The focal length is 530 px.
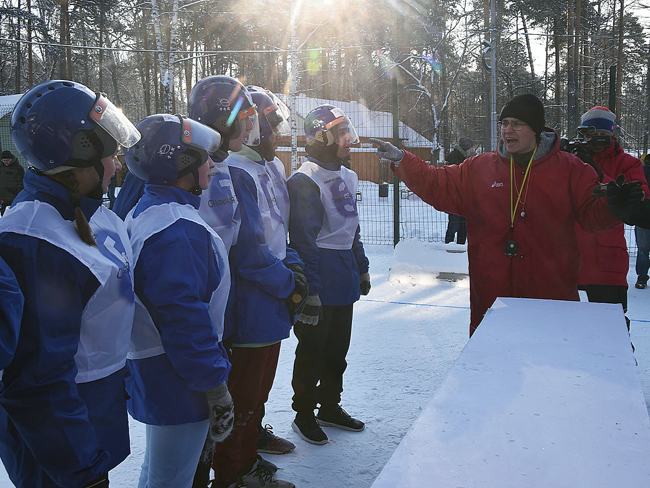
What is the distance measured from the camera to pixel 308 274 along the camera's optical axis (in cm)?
298

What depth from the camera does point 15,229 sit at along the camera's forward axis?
4.27 feet

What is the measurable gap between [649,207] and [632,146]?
955cm

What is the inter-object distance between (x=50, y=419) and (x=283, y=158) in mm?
22145

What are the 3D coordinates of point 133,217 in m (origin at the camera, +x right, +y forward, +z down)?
(-0.68, 1.88, -0.09)

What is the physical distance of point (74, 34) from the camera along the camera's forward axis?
28.3 m

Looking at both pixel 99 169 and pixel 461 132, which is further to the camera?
pixel 461 132

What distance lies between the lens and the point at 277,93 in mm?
30932

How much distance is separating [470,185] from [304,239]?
42.4 inches

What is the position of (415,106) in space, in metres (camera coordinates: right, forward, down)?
(4.72, 28.22, -7.23)

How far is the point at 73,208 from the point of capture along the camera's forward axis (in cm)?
144

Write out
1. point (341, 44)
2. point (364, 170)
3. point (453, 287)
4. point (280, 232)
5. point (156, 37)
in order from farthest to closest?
point (341, 44), point (364, 170), point (156, 37), point (453, 287), point (280, 232)

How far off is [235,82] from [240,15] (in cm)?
2444

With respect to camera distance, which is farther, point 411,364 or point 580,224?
point 411,364

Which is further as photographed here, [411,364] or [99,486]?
[411,364]

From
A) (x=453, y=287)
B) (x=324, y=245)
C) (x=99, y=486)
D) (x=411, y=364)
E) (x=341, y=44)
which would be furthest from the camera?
(x=341, y=44)

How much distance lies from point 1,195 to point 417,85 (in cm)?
2180

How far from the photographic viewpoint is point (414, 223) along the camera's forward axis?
12.4 meters

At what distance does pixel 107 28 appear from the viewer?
26716 mm

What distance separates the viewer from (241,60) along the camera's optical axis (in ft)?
103

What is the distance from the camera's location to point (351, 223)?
332cm

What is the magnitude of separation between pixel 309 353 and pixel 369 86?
99.5 feet

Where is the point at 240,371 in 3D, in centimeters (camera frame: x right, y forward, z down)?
(-40, 249, 60)
